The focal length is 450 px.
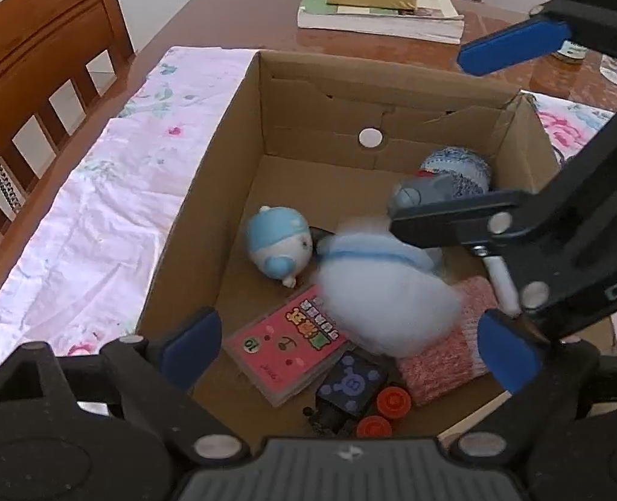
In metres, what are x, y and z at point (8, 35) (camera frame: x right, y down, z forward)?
(-0.376, -0.247, 0.413)

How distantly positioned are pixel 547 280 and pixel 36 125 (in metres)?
0.647

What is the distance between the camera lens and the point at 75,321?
0.293m

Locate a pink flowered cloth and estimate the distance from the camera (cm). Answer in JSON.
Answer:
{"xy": [101, 212], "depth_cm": 35.4}

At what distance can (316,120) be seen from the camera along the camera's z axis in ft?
1.195

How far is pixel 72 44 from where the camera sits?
0.516 meters

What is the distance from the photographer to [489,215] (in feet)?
0.404

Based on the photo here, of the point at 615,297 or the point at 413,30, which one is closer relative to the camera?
the point at 615,297

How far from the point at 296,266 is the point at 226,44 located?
38.0 centimetres

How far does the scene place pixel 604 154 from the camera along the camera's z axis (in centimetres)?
9.9

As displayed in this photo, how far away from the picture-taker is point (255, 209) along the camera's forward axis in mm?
360

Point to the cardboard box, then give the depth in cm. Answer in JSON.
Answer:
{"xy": [210, 188], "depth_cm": 26.0}

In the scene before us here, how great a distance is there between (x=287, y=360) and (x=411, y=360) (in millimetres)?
75

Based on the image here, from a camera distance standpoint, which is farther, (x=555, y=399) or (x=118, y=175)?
(x=118, y=175)

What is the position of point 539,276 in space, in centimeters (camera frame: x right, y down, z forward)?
(5.6, 0.7, 10.0)

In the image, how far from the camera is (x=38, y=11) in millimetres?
445

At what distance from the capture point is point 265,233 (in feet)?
0.965

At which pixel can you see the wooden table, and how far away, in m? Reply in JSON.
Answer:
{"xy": [247, 6], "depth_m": 0.615}

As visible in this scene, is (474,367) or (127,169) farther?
(127,169)

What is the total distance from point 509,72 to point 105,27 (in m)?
0.581
